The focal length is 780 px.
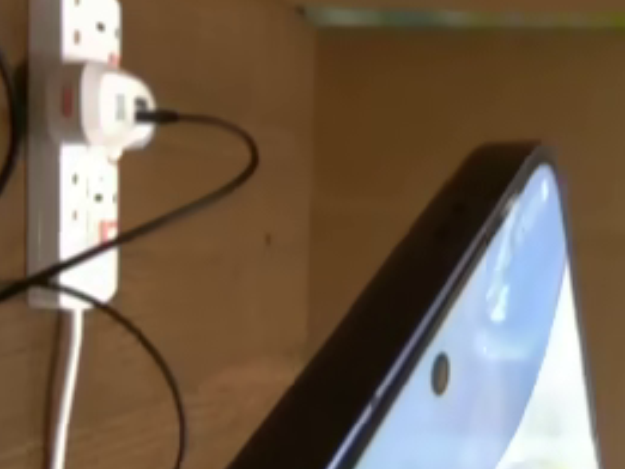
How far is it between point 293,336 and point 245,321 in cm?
12.3

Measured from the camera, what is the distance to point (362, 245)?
920 millimetres

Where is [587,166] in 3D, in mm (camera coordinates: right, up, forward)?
(300, 76, 820)

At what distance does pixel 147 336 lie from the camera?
63.3 cm

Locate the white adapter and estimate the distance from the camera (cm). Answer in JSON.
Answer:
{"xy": [104, 94], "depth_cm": 48.8}

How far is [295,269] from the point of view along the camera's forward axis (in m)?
0.902

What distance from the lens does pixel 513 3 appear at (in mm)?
772

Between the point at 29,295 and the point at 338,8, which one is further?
the point at 338,8

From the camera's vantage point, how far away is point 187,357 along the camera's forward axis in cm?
69.1

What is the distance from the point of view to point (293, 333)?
2.954ft

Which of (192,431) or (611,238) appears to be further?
(611,238)

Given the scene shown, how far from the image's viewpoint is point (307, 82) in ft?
2.988

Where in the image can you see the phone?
(398, 446)

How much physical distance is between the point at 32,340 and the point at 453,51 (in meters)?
0.560

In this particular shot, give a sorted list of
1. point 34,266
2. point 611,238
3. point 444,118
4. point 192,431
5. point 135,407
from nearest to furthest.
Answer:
point 34,266 < point 135,407 < point 192,431 < point 611,238 < point 444,118

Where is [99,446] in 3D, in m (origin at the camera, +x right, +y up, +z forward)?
(-0.150, -0.152, 0.583)

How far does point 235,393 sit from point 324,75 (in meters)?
0.386

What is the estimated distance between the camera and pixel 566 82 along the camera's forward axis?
2.718 ft

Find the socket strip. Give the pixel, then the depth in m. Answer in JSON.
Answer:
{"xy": [85, 209], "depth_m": 0.522}

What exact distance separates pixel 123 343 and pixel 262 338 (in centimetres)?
23.9
